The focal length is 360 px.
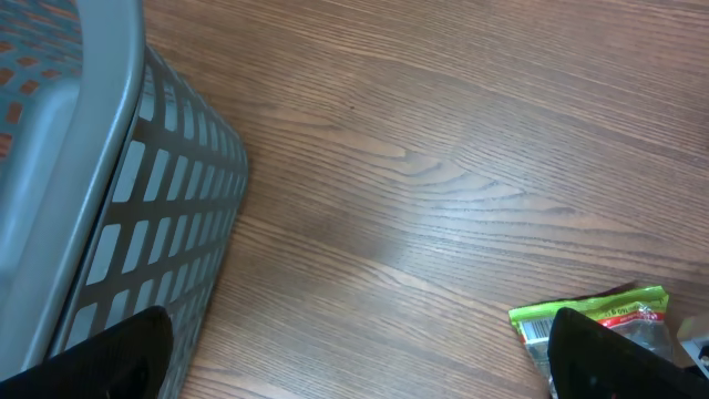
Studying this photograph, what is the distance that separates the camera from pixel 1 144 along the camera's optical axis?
1.151 ft

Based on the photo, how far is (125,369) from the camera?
7.7cm

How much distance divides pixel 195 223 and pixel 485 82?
0.318 m

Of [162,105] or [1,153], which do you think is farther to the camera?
[1,153]

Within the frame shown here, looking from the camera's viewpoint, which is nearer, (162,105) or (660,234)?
(162,105)

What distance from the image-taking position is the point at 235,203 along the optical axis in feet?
1.136

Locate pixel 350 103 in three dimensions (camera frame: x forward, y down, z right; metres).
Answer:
(0.389, -0.105, -0.007)

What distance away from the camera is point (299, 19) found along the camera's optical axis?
1.293ft

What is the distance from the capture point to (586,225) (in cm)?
37.6

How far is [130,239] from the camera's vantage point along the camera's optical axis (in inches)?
6.90

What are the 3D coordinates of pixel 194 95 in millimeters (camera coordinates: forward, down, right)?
(224, -66, -101)

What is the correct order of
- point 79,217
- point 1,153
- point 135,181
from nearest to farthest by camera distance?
point 79,217 < point 135,181 < point 1,153

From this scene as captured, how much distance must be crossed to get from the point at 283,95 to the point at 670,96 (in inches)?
16.25

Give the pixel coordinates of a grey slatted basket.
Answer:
(112, 200)

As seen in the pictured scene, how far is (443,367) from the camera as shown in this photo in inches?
14.89

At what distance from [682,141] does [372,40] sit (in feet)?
1.132

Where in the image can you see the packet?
(587, 310)

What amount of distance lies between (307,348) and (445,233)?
7.57 inches

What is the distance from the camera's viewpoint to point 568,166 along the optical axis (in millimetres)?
378
